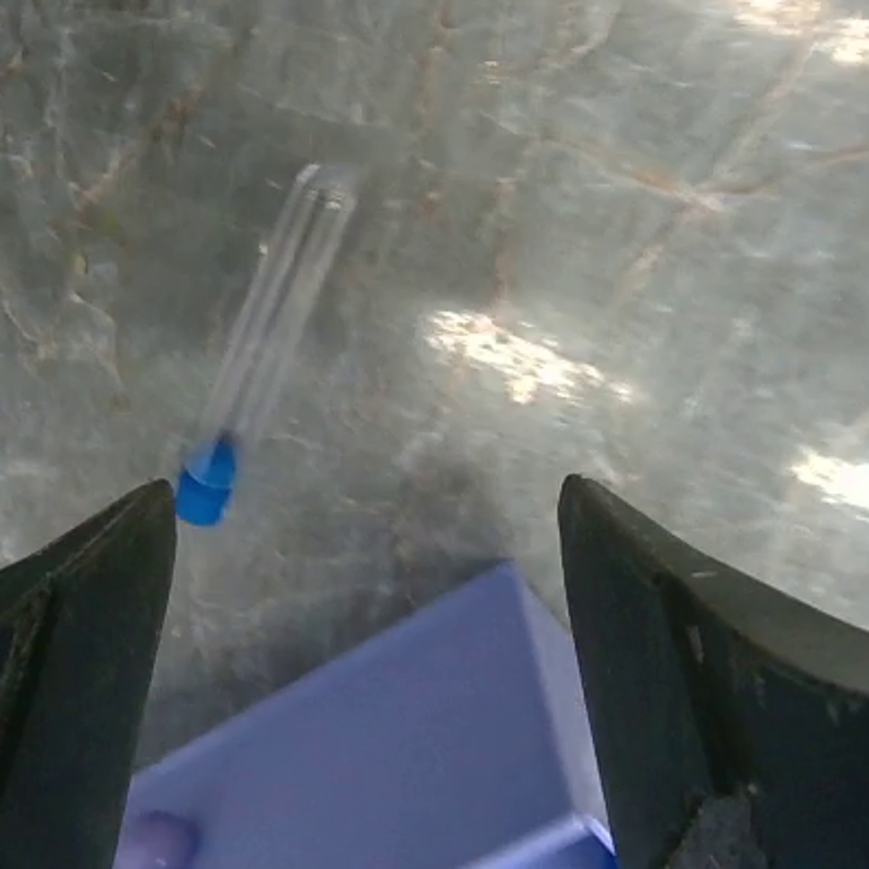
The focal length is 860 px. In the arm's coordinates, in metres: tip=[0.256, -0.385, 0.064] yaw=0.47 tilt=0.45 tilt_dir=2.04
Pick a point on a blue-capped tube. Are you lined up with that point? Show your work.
Blue-capped tube: pixel (260, 339)
Spot straight below the gripper: (370, 371)
Error right in the picture ≈ -0.025 m
Error up in the picture ≈ 0.009 m
Picture right, in the arm's axes = (cos(yaw), sin(yaw)) = (cos(0.47), sin(0.47)) = (0.892, 0.453)
Picture up, in the arm's axes = (-sin(yaw), cos(yaw)) = (-0.453, 0.892)
Move = error right × picture right + error up × picture up = -0.025 × (0.892, 0.453) + 0.009 × (-0.453, 0.892) = (-0.026, -0.003) m
Target = tip + move = (0.256, -0.385) + (-0.026, -0.003) = (0.230, -0.388) m
Distance to move = √((-0.026)² + (-0.003)²) = 0.026 m
Lined up (within 0.02 m)? 0.026 ≥ 0.02, so no
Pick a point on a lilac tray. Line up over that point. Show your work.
Lilac tray: pixel (387, 753)
Spot straight below the gripper: (370, 371)
Error right in the picture ≈ 0.004 m
Error up in the picture ≈ -0.079 m
Picture right, in the arm's axes = (cos(yaw), sin(yaw)) = (cos(0.47), sin(0.47)) = (0.892, 0.453)
Picture up, in the arm's axes = (-sin(yaw), cos(yaw)) = (-0.453, 0.892)
Move = error right × picture right + error up × picture up = 0.004 × (0.892, 0.453) + (-0.079) × (-0.453, 0.892) = (0.039, -0.069) m
Target = tip + move = (0.256, -0.385) + (0.039, -0.069) = (0.295, -0.454) m
Distance to move = √(0.039² + (-0.069)²) = 0.079 m
Already lined up (within 0.02 m)? 0.079 ≥ 0.02, so no
